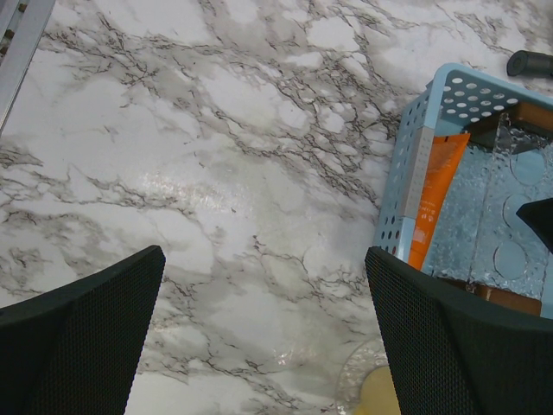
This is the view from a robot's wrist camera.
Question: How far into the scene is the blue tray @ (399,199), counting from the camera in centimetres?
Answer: The blue tray @ (399,199) appears at a camera distance of 30.5 centimetres.

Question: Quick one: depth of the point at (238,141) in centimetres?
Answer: The z-distance from the camera to the point at (238,141) is 33.9 centimetres.

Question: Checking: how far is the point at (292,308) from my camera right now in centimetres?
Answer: The z-distance from the camera to the point at (292,308) is 33.6 centimetres.

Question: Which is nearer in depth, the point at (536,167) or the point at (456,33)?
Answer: Of the point at (456,33) and the point at (536,167), the one nearer the lens is the point at (536,167).

